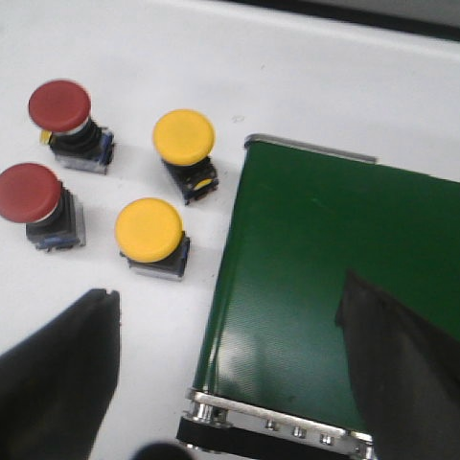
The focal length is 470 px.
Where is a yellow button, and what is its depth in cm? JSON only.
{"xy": [183, 134], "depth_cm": 28.8}
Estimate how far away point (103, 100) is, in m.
0.381
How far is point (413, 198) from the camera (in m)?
0.282
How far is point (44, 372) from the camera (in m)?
0.078
